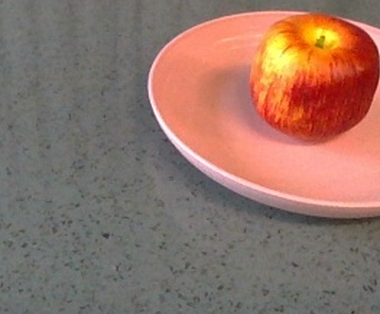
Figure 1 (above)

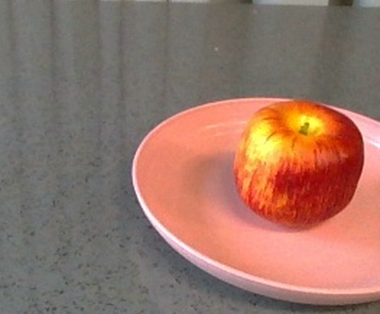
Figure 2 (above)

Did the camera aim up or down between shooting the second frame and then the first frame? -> down
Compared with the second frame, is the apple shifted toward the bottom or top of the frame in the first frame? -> top
